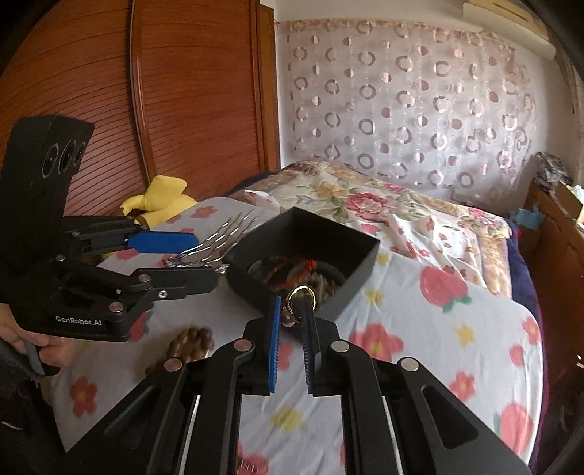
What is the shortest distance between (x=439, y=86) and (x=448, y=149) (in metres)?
0.535

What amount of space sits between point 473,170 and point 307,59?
1.754 m

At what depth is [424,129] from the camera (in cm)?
140.8

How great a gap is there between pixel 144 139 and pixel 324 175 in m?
0.925

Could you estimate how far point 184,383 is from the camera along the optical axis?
0.199ft

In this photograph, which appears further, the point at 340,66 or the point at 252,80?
the point at 340,66

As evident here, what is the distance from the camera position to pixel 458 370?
154 mm

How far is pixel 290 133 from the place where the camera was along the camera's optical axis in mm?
2083

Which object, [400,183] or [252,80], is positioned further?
[400,183]

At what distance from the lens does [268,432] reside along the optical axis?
0.443 feet

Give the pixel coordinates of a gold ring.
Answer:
(300, 295)

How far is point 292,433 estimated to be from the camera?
0.439ft

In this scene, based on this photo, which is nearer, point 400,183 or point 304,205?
point 304,205

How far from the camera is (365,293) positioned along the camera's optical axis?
0.825 ft

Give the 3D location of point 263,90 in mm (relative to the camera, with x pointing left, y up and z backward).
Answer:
(159, 890, -1057)

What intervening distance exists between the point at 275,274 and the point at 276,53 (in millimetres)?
2356

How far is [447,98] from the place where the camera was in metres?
1.139

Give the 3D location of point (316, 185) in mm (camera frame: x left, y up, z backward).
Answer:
(-131, 315, -1135)
